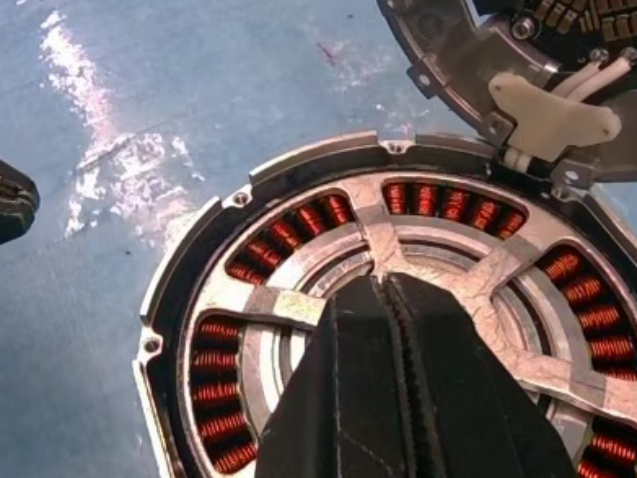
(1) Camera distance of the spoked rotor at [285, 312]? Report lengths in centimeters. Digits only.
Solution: 12.0
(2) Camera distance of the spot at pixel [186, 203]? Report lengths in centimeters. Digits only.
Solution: 18.0
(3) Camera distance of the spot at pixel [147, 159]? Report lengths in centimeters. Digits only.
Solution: 19.1
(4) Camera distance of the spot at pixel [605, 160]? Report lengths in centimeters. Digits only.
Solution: 12.2
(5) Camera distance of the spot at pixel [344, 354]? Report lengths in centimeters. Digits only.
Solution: 7.5
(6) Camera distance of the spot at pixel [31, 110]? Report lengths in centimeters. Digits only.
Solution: 20.6
